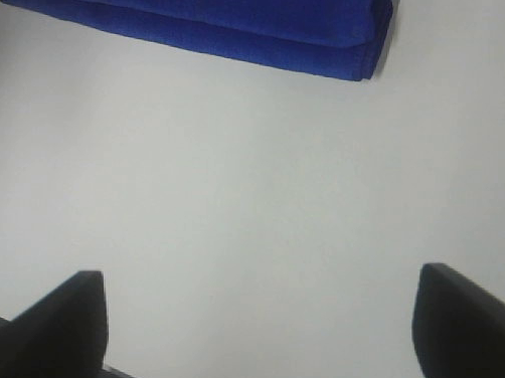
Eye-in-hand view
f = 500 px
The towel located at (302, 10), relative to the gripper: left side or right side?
right
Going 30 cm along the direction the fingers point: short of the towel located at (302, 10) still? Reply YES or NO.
NO
